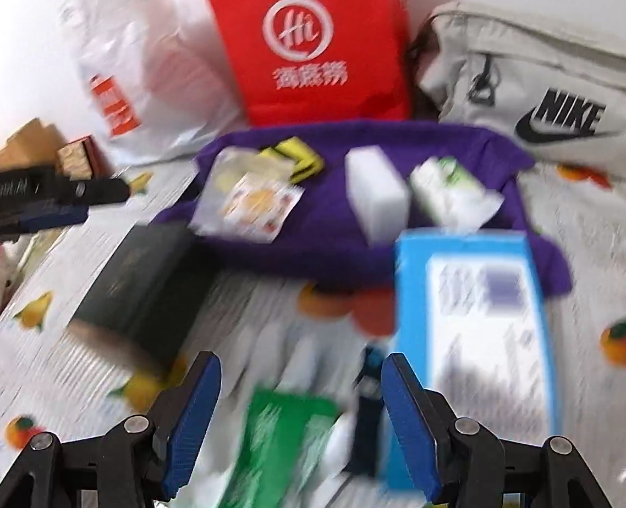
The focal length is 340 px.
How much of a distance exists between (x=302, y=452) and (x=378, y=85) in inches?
15.10

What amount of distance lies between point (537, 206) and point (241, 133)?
14.41 inches

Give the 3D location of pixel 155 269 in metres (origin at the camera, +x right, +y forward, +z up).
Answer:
(-0.117, 0.233, -0.010)

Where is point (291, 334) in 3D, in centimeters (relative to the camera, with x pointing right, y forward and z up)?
(-1.6, 24.7, -6.0)

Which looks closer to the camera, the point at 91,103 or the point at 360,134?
the point at 360,134

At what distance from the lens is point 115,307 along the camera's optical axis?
21.3cm

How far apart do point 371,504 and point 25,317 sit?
1.464ft

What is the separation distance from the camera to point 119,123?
1.368 feet

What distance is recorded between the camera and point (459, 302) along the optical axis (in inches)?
6.74

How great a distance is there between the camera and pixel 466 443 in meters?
0.066

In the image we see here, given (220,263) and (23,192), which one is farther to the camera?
(220,263)

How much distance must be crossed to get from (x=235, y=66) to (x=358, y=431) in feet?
1.470

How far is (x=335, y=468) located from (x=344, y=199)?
0.244m

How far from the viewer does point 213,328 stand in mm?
264

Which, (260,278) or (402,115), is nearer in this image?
(260,278)

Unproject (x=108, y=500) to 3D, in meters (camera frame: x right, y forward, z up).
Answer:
(-0.040, 0.044, -0.048)

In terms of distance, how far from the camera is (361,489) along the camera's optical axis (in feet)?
0.530

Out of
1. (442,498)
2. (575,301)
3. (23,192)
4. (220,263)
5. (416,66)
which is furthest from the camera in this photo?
(416,66)

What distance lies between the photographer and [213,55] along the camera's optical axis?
48.1 cm

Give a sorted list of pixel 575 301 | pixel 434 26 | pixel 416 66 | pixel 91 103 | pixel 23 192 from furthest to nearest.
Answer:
pixel 91 103, pixel 416 66, pixel 434 26, pixel 575 301, pixel 23 192

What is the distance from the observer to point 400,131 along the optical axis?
0.369 meters

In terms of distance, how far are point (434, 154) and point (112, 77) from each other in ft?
1.398

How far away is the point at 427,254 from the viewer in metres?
0.198
